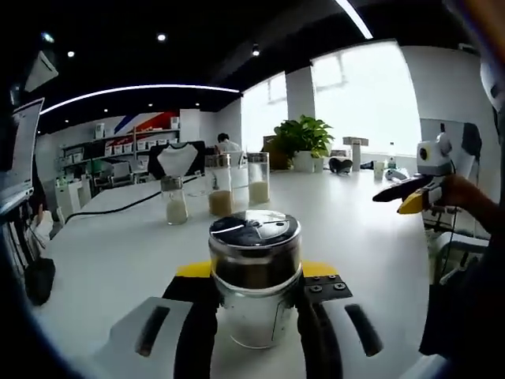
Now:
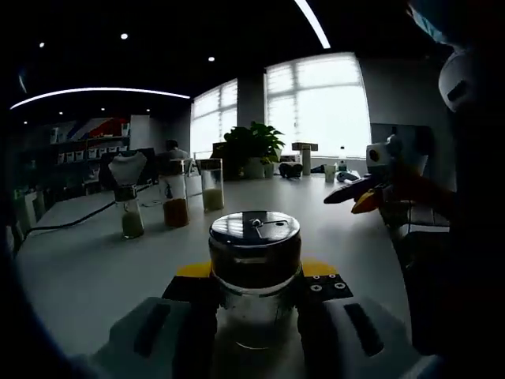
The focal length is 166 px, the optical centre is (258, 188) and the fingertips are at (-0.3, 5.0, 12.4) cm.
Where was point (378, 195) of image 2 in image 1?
[424, 196]
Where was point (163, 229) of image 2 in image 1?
[208, 217]
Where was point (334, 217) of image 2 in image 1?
[376, 216]
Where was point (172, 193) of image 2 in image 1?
[218, 185]
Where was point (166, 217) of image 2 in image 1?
[211, 207]
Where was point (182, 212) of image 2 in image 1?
[227, 203]
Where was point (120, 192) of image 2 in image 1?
[166, 183]
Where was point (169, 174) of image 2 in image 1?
[215, 166]
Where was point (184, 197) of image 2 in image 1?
[229, 189]
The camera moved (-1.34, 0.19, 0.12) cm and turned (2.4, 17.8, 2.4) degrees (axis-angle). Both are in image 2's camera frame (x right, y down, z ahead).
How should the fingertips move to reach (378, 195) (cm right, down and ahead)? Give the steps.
Match in image 1: (424, 196)
Lens distortion: too large to triangulate
Estimated depth ≈ 21.8 cm
Right of the camera ≈ 19.4 cm
Down from the camera ≈ 1.1 cm
From the fingertips = (right, down, depth) - fingertips = (19.4, 1.1, 21.8) - (-0.3, 5.0, 12.4) = (19.7, -3.9, 9.4) cm
Between the fingers? no
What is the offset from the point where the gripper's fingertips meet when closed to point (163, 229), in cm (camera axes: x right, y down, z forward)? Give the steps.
Match in image 1: (208, 217)
Lens distortion: too large to triangulate
Estimated depth ≈ 26.8 cm
Right of the camera ≈ -17.8 cm
Down from the camera ≈ 7.7 cm
From the fingertips = (right, down, depth) - fingertips = (-17.8, 7.7, 26.8) - (-0.3, 5.0, 12.4) = (-17.5, 2.7, 14.4) cm
Between the fingers? no
